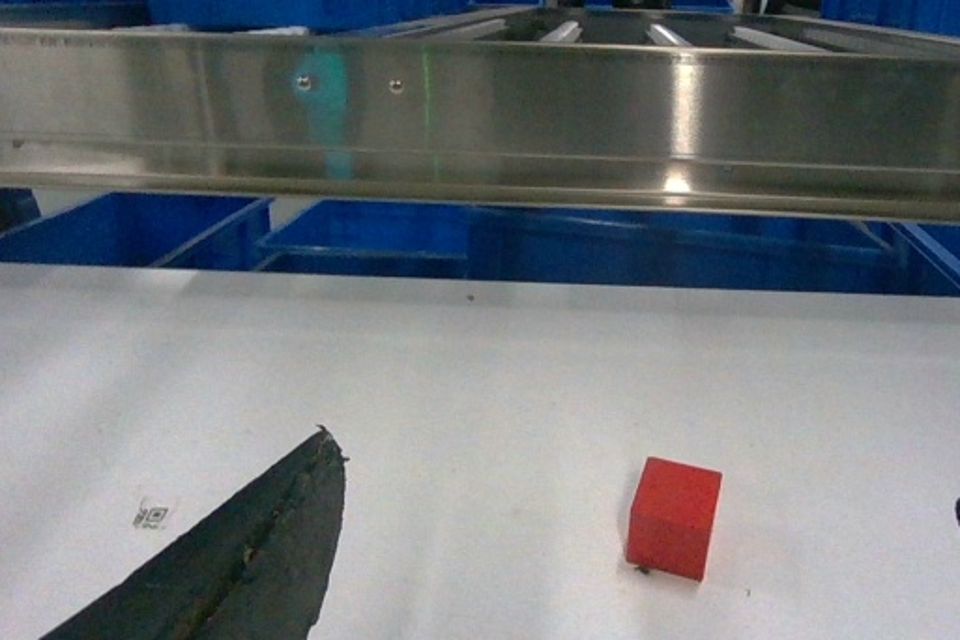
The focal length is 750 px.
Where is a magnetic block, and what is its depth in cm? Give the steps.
Location: (678, 519)
Opposite edges: (661, 572), (683, 464)
Apparent size = √((683 − 661)² + (572 − 464)²) = 110 px
Actual size ≈ 4.8 cm
Distance from the camera = focal length × actual size ÷ apparent size = 750 × 4.8 ÷ 110 = 32.7 cm
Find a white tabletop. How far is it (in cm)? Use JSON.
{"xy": [536, 392], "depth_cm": 44.7}
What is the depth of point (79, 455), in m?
0.39
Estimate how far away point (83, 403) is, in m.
0.43
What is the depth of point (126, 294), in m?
0.53
